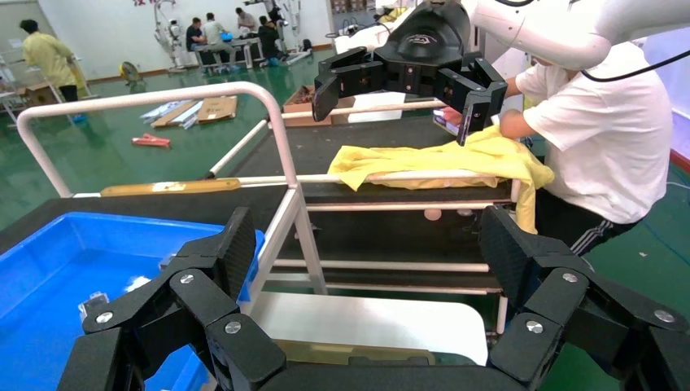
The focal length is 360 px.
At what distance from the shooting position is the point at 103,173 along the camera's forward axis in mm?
3453

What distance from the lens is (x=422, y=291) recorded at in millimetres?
1364

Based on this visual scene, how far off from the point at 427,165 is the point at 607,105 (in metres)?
0.504

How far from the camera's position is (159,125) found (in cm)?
430.3

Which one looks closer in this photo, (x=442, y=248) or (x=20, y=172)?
(x=442, y=248)

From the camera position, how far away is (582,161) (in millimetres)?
1103

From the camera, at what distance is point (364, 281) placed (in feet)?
4.666

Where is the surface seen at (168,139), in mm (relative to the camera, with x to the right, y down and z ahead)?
(-2028, -685, 4016)

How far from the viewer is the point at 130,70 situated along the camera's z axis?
248.20 inches

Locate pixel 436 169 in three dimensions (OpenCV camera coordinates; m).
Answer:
(0.293, -0.097, 1.147)

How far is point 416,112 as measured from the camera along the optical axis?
6.234 feet

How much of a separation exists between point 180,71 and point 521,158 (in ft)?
22.497

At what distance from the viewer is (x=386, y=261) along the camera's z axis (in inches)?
56.62

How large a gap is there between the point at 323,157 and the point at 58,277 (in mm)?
995

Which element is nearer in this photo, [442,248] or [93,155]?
[442,248]

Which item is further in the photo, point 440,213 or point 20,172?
point 20,172

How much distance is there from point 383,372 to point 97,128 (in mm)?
5387

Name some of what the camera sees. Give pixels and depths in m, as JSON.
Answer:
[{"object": "person", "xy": [602, 138], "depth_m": 1.024}]
